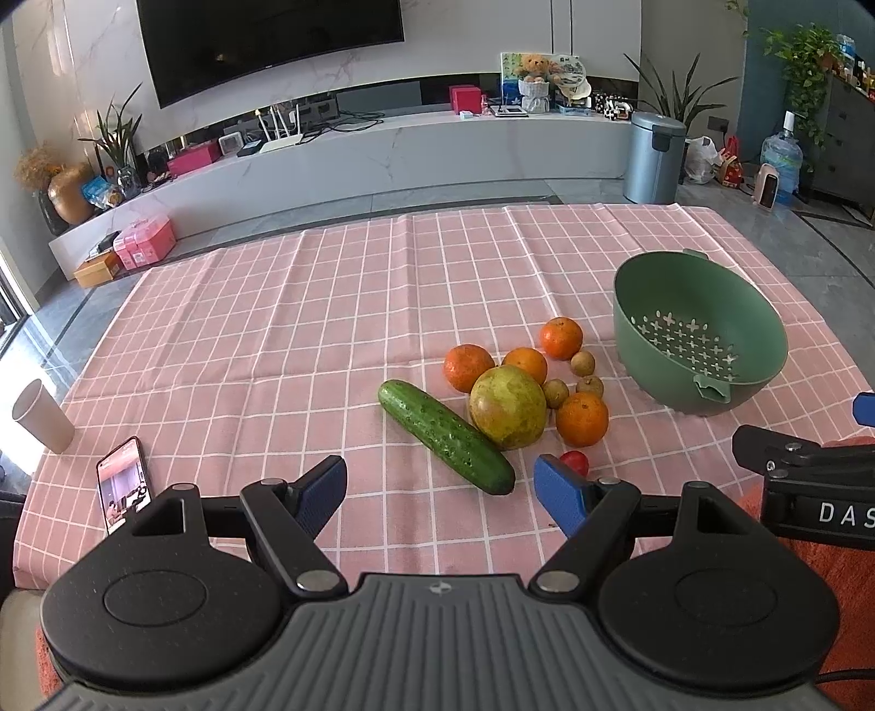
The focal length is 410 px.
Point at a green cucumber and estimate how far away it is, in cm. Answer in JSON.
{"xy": [446, 436], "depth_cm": 31.7}
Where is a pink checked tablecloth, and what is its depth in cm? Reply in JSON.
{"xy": [246, 339], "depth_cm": 47.6}
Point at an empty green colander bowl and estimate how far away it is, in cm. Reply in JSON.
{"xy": [700, 342], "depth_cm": 40.9}
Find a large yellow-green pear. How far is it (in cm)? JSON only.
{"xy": [507, 406], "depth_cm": 30.8}
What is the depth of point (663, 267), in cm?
40.4
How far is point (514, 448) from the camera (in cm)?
32.1
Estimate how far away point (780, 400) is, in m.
0.338
